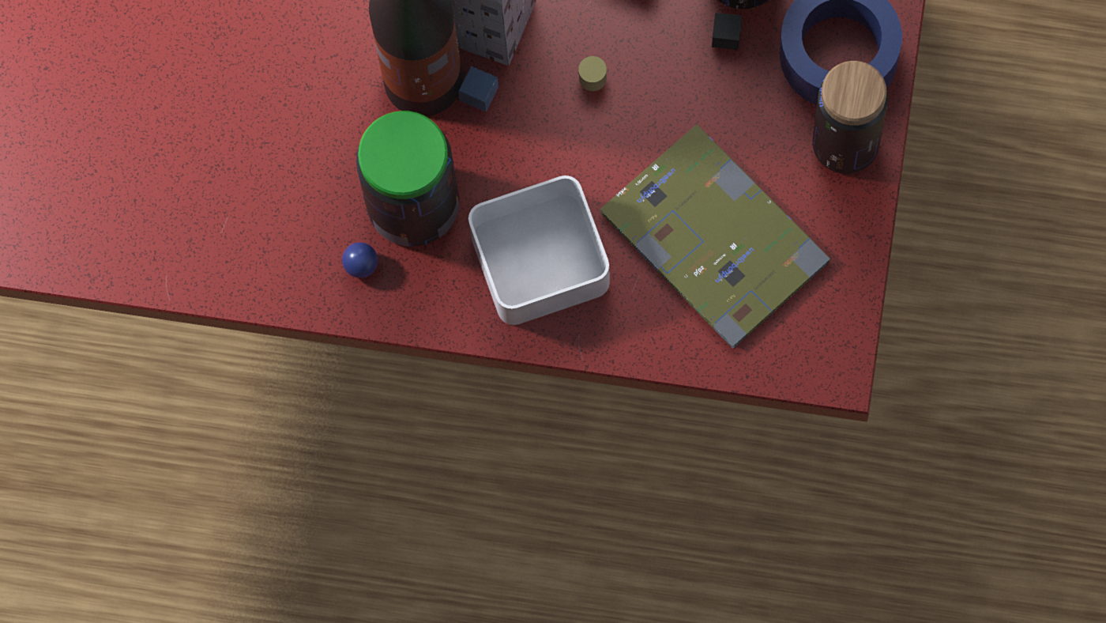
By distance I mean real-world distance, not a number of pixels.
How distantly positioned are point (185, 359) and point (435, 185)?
96.4 centimetres

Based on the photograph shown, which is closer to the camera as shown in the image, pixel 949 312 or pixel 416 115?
pixel 416 115

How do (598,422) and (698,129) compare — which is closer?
(698,129)

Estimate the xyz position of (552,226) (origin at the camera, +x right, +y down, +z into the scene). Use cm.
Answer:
(0.0, -8.1, 327.1)

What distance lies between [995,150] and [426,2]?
1.178 m

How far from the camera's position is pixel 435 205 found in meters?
3.181

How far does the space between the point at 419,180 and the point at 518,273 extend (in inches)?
6.84

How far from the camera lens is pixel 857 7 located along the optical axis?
3294mm

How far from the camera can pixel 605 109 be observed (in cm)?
330.7

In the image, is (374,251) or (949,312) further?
(949,312)

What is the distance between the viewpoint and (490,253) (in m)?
3.265

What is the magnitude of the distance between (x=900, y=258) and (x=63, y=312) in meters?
0.988

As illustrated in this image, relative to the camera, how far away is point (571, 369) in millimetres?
3233

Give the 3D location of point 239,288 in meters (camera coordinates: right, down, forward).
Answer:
(-0.297, -0.021, 3.265)

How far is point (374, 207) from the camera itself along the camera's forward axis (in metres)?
3.194

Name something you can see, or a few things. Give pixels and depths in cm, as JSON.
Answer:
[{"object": "book", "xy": [715, 235], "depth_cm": 325.7}, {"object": "cube", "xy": [478, 88], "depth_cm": 328.7}]

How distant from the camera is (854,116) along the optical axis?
3142mm

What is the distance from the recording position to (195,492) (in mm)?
3994
